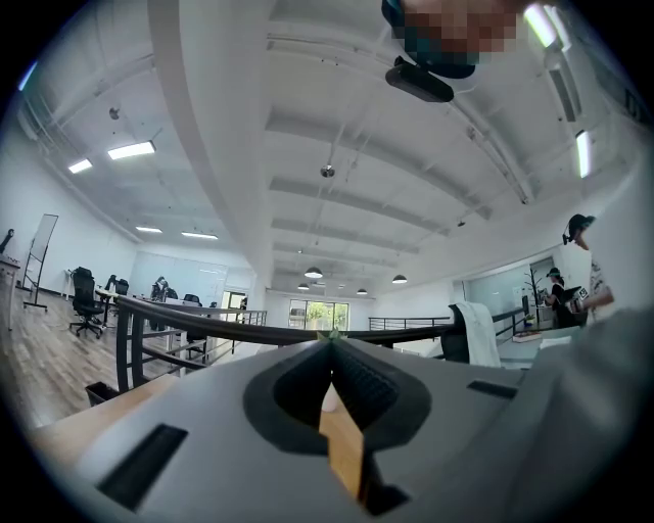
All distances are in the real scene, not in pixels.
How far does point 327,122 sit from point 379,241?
13.696 feet

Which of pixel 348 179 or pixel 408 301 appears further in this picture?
pixel 408 301

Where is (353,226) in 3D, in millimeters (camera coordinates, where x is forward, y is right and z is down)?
(4728, 788, -1099)

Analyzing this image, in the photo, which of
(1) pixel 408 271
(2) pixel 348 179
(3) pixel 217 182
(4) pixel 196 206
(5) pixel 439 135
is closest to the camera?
(3) pixel 217 182

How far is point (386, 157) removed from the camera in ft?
7.382

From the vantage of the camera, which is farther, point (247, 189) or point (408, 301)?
point (408, 301)

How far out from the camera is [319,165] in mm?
2712

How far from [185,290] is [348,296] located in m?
6.398

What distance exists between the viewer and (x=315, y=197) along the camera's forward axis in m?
3.363

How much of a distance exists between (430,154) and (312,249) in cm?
481.5

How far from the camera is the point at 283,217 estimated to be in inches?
174.89

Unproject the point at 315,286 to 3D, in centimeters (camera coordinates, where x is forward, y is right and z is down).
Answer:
(684.2, -56.8, 114.1)

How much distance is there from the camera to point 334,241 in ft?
17.940

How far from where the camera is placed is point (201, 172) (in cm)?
101.4

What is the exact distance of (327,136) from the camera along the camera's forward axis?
2011 millimetres

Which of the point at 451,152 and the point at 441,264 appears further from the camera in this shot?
the point at 441,264

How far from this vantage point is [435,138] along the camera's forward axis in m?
1.783

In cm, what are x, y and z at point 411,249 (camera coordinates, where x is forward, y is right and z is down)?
(561.6, 327.1, -45.1)

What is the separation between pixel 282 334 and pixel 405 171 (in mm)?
3034

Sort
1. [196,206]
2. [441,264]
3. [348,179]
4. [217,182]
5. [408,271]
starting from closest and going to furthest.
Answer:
[217,182] → [348,179] → [196,206] → [441,264] → [408,271]

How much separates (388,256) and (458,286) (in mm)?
3063

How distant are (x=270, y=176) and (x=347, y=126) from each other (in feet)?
6.261

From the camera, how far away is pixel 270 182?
10.255 feet
